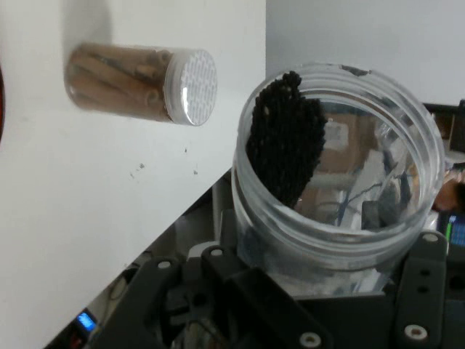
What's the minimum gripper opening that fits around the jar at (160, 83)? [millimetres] Maybe 57 millimetres.
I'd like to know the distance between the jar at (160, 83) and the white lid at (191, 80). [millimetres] Best guess: 25 millimetres.
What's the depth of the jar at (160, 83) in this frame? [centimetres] The camera is 35.0 centimetres from the jar at (160, 83).
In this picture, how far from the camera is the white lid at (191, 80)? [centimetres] Roughly 35.5 centimetres from the viewpoint.
